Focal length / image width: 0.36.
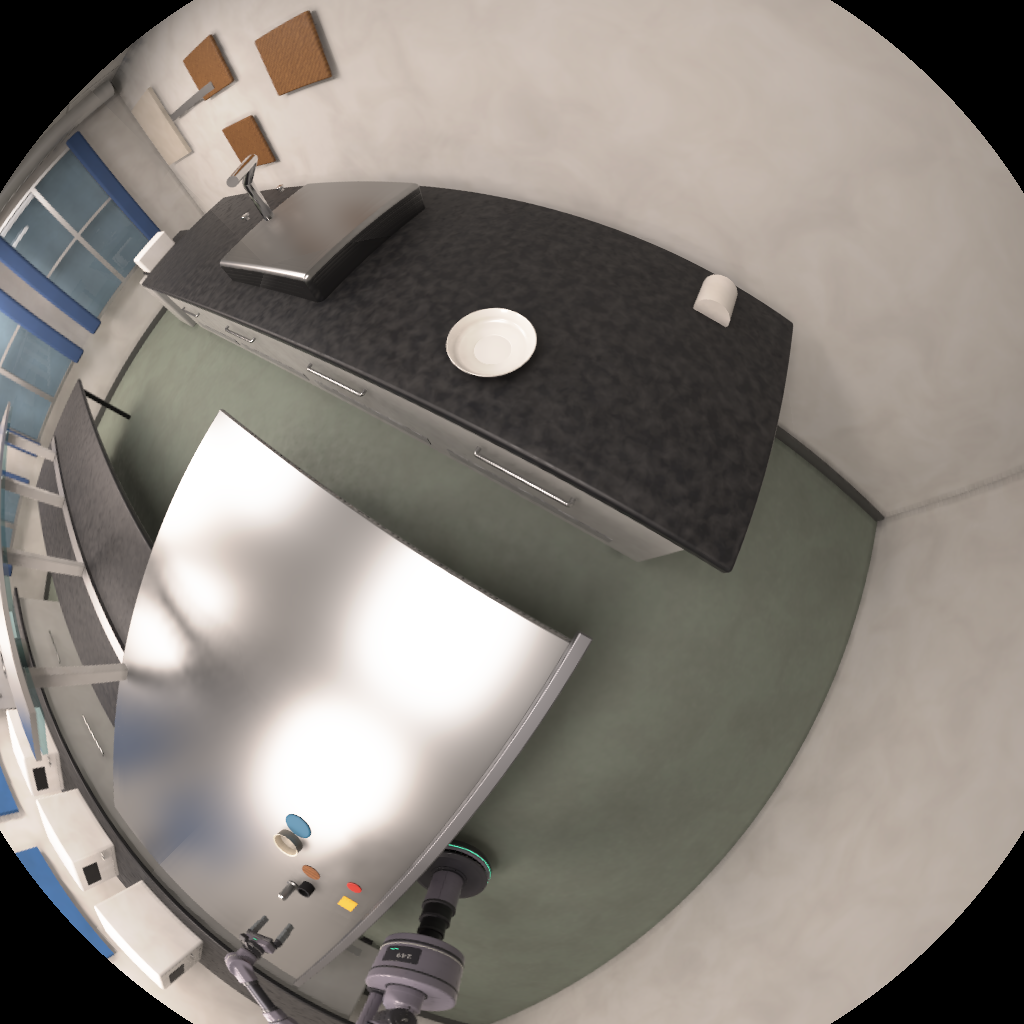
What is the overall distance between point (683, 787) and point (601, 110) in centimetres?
324.3

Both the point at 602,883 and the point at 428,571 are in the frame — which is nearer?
the point at 428,571

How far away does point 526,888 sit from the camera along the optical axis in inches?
53.81

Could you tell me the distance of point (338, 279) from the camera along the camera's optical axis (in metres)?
1.109

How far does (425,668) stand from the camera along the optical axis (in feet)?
2.863

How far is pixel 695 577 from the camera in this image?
1.740 m

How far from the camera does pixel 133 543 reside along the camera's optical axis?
3.491ft

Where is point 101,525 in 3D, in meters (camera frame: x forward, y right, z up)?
(1.104, -2.336, -0.077)

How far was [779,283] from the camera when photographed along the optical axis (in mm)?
1050

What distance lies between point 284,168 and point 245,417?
6.713 ft

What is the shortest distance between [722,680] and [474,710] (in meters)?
1.520

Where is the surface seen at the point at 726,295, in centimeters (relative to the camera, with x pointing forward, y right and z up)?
(94.8, 74.2, 74.9)

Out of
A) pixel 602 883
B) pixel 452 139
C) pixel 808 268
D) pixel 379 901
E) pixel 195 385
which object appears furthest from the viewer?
pixel 195 385

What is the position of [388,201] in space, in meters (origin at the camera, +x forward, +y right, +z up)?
(1.051, -0.509, 1.280)

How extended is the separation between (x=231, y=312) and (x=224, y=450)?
0.764 metres

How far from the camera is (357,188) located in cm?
110.8

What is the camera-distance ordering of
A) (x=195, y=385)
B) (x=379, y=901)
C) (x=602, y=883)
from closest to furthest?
(x=379, y=901) → (x=602, y=883) → (x=195, y=385)

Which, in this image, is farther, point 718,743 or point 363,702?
point 718,743

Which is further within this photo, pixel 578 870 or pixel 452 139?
pixel 578 870

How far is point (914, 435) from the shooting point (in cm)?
103.8

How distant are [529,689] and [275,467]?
1031 mm

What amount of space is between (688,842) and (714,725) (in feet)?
2.830

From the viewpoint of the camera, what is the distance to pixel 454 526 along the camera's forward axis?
6.095 ft
